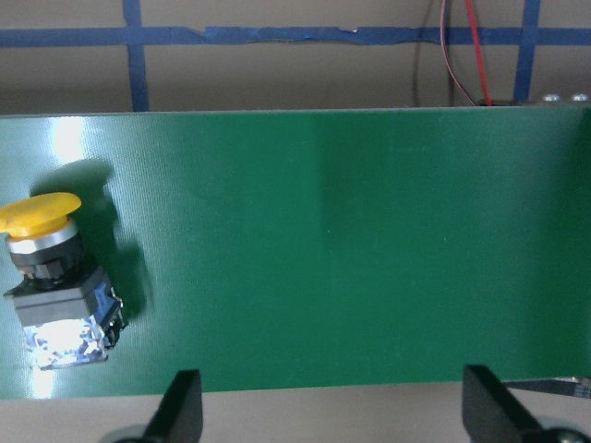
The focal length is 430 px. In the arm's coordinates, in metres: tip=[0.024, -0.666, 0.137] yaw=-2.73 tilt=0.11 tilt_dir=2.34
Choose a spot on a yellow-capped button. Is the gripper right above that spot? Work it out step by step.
Yellow-capped button: pixel (38, 216)
Spot straight below the gripper: (314, 302)
Offset right in the image ≈ -0.122 m
Offset up in the image ≈ 0.056 m
Image right, in the arm's axes = (cos(yaw), sin(yaw)) = (cos(-2.73), sin(-2.73)) = (-0.916, -0.400)
Image up, in the arm's axes = (-sin(yaw), cos(yaw)) = (0.400, -0.916)
Move = offset right × image right + offset up × image up = -0.122 × (-0.916, -0.400) + 0.056 × (0.400, -0.916) = (0.134, -0.002) m
Target = tip + move = (0.024, -0.666) + (0.134, -0.002) = (0.158, -0.668) m
Distance to move = √(0.134² + (-0.002)²) = 0.134 m
Lined up (within 0.02 m)? 0.134 ≥ 0.02, so no
